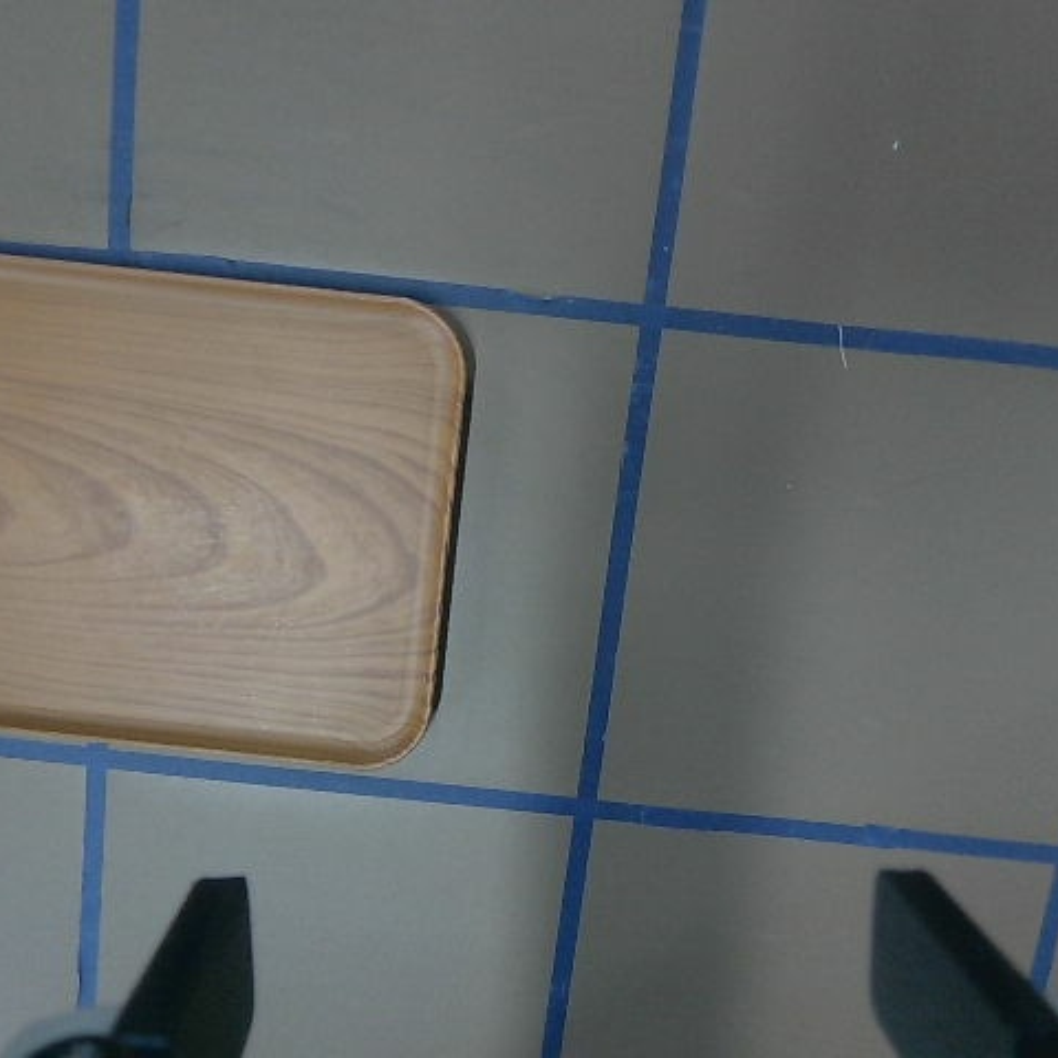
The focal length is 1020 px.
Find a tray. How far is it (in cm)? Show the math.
Pixel: (100, 501)
Endpoints: (85, 734), (134, 271)
Apparent size = sqrt((134 - 85)**2 + (734 - 271)**2) = 466 px
Real size ~ 22.4 cm
Depth = focal length * real size / apparent size = 1020 * 22.4 / 466 = 49.0 cm
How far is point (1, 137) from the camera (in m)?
0.452
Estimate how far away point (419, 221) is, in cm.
45.7
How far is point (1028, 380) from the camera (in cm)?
46.6
